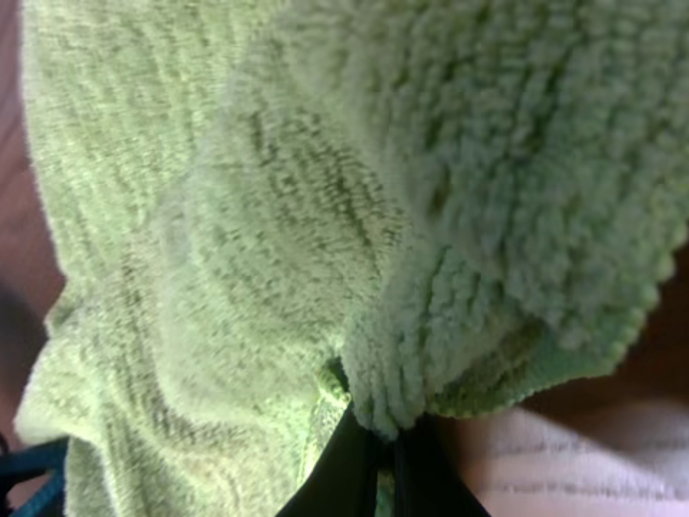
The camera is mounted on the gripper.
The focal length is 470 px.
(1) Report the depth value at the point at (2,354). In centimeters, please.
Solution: 34.3
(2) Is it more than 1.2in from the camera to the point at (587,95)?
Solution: yep
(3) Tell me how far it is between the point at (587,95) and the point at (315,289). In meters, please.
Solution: 0.064
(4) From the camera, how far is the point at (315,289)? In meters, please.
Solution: 0.102
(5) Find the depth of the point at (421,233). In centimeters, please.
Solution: 8.1
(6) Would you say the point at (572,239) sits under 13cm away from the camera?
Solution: yep
